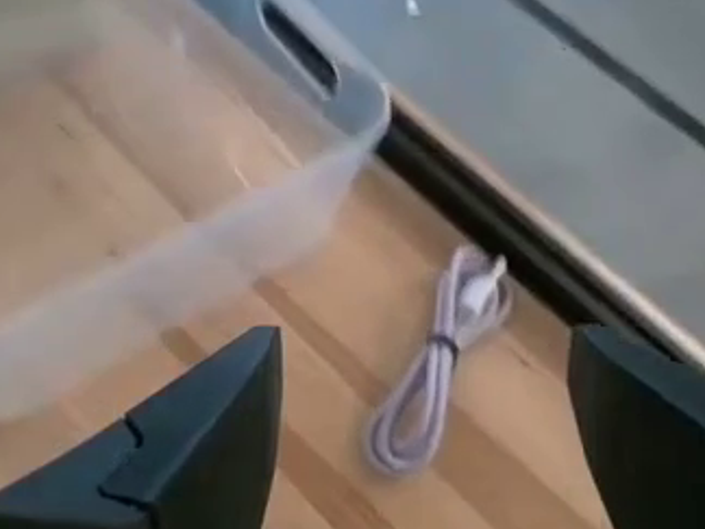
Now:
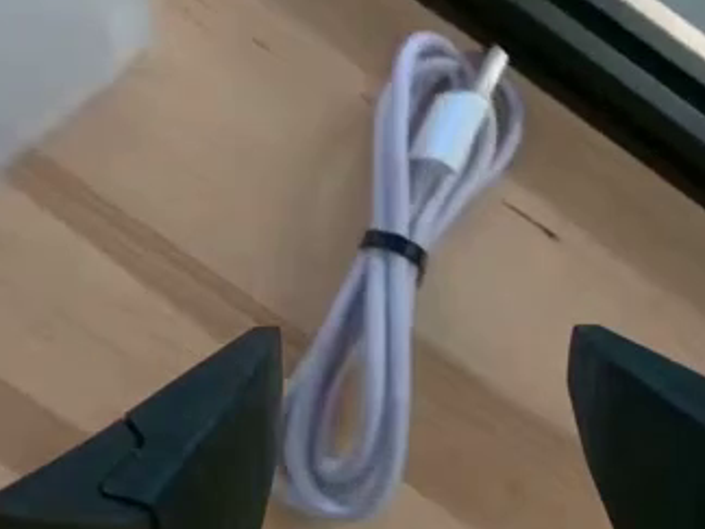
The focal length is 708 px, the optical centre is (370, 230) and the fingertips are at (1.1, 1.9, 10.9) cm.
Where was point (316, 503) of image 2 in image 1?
[393, 463]
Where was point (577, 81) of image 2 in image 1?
[541, 283]
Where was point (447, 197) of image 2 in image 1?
[472, 326]
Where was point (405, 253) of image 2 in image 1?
[449, 346]
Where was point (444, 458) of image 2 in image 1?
[460, 464]
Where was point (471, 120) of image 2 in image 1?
[486, 289]
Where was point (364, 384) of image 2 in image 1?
[420, 415]
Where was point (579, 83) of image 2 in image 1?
[542, 284]
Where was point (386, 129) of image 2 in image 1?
[444, 286]
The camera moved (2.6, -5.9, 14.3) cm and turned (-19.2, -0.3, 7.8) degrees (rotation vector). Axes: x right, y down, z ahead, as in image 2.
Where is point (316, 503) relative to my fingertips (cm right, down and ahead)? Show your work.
Match in image 1: (393, 463)
Lens distortion: small
With the camera's turn undone = (393, 463) rotated by (19.2, 0.3, -7.8) degrees = (410, 213)
Shift in y = 213 − 503 = -290 px
Pixels from centre = 213 − 230 = -17 px
Depth = (focal length × move down − pixels from centre × move ahead) ÷ shift = (708 × (-5.9) − (-17) × 14.3) ÷ (-290) = (-4177.2 − (-243.1)) ÷ (-290) = -3934.1 ÷ (-290) = 13.6 cm
Right of the camera = (x − centre x) × depth ÷ focal length = (316 − 370) × 13.6 ÷ 708 = -1.0 cm
Down from the camera = (y − centre y) × depth ÷ focal length = (503 − 230) × 13.6 ÷ 708 = 5.2 cm
From the fingertips = (right, down, depth) − fingertips = (-1.0, 5.2, 13.6) − (1.1, 1.9, 10.9) = (-2.1, 3.3, 2.7) cm
Between the fingers? no
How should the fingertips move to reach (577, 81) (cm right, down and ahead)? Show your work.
Match in image 1: (541, 283)
Lens distortion: small
With the camera's turn undone = (541, 283) rotated by (19.2, 0.3, -7.8) degrees = (541, 17)
Shift in y = 17 − 81 = -64 px
Pixels from centre = 17 − 230 = -213 px
Depth = (focal length × move down − pixels from centre × move ahead) ÷ shift = (708 × (-5.9) − (-213) × 14.3) ÷ (-64) = (-4177.2 − (-3045.9)) ÷ (-64) = -1131.3 ÷ (-64) = 17.7 cm
Right of the camera = (x − centre x) × depth ÷ focal length = (577 − 370) × 17.7 ÷ 708 = 5.2 cm
Down from the camera = (y − centre y) × depth ÷ focal length = (81 − 230) × 17.7 ÷ 708 = -3.7 cm
From the fingertips = (right, down, depth) − fingertips = (5.2, -3.7, 17.7) − (1.1, 1.9, 10.9) = (4.1, -5.6, 6.8) cm
Between the fingers? no
